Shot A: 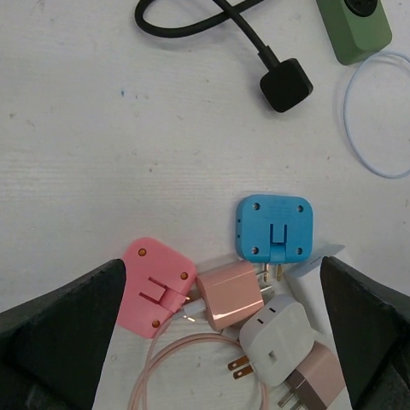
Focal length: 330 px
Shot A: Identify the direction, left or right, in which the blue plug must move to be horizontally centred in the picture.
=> left
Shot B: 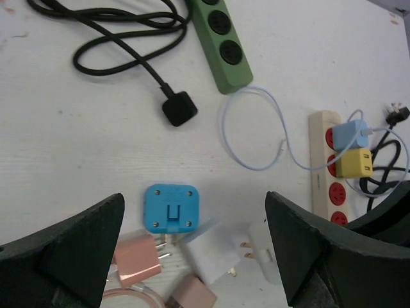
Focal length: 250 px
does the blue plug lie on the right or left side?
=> right
